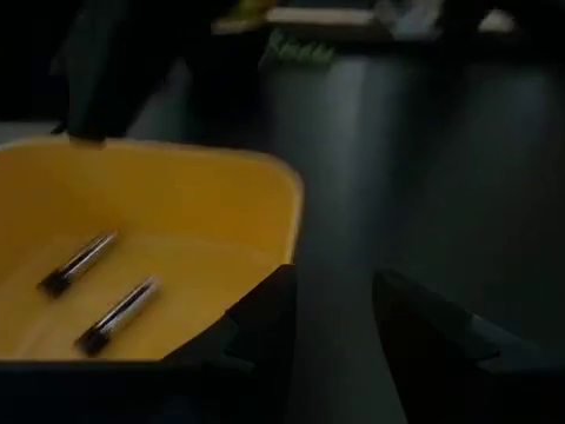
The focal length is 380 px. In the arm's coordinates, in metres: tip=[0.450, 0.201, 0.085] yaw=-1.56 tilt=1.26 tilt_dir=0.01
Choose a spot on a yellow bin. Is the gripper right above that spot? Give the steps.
Yellow bin: at (214, 166)
Going straight down, the gripper lands at: (322, 408)
Error right in the image ~ -0.052 m
Error up in the image ~ 0.090 m
Image right, in the arm's axes = (cos(yaw), sin(yaw)) = (cos(-1.56), sin(-1.56)) = (0.011, -1.000)
Image up, in the arm's axes = (-sin(yaw), cos(yaw)) = (1.000, 0.011)
Move = error right * image right + error up * image up = -0.052 * (0.011, -1.000) + 0.090 * (1.000, 0.011) = (0.089, 0.053) m
Target = tip + move = (0.450, 0.201) + (0.089, 0.053) = (0.539, 0.254) m
Distance to move = sqrt(0.089**2 + 0.053**2) = 0.104 m
Lined up (within 0.02 m)? 0.104 >= 0.02, so no
